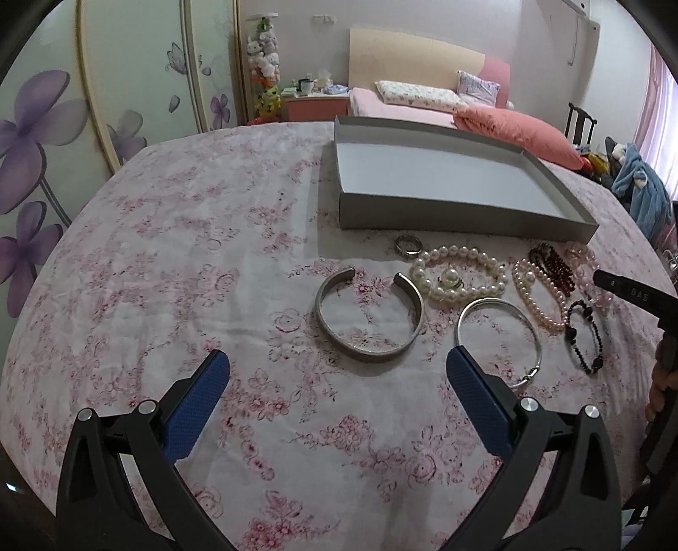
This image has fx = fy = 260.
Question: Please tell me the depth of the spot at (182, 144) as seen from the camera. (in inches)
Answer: Relative to the camera, the spot at (182, 144) sits at a depth of 14.1 in.

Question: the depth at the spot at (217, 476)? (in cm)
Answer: From the lens, the spot at (217, 476) is about 9.5 cm away.

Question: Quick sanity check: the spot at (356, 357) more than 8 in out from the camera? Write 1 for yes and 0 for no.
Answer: 0

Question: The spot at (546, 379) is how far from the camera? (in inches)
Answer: The z-distance from the camera to the spot at (546, 379) is 5.1 in.

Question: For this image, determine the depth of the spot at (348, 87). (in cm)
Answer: The z-distance from the camera to the spot at (348, 87) is 169.2 cm.

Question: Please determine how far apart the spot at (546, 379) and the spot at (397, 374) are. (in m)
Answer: The distance separating the spot at (546, 379) and the spot at (397, 374) is roughly 0.113 m.

